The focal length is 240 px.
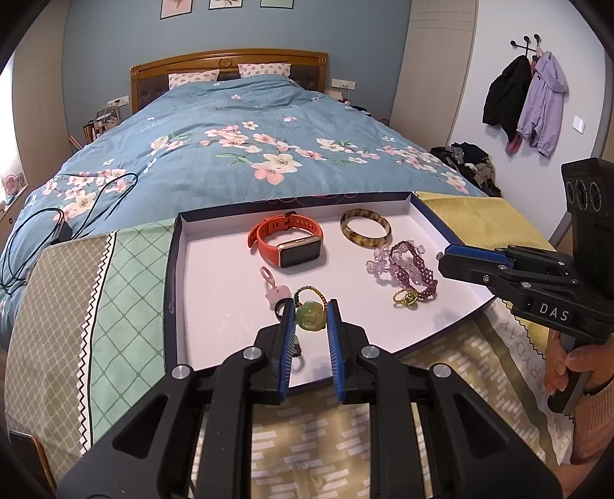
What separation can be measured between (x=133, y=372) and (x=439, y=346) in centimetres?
25.0

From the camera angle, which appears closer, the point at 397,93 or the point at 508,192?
the point at 508,192

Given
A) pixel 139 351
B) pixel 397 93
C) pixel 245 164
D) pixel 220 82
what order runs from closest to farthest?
pixel 139 351, pixel 245 164, pixel 220 82, pixel 397 93

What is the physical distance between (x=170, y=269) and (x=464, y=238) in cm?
36.3

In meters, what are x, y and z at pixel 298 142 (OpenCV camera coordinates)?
(-0.038, -0.357, 0.751)

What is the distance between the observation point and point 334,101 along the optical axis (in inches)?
56.29

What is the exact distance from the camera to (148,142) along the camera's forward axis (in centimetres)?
63.7

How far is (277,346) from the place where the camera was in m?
0.086

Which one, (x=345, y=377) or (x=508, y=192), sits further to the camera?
(x=508, y=192)

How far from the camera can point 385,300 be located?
0.203 m

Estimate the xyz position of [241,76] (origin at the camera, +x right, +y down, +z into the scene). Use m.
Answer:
(-0.554, -1.388, 1.500)

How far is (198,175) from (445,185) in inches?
27.15

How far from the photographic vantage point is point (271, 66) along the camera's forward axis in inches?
58.46

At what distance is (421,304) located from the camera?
0.202m

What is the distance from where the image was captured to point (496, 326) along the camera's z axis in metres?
0.185

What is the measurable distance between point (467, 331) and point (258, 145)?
608 millimetres

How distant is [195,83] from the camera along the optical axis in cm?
133.9

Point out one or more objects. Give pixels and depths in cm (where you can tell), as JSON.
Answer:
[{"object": "purple beaded bracelet", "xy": [413, 270]}, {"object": "green jade pendant", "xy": [309, 315], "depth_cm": 12.8}, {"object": "blue flowered quilt", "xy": [230, 153], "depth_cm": 50.0}, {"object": "tray", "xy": [173, 269], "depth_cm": 17.4}, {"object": "pink charm", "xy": [274, 293], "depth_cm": 18.3}, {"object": "mottled brown bangle", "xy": [365, 228]}]
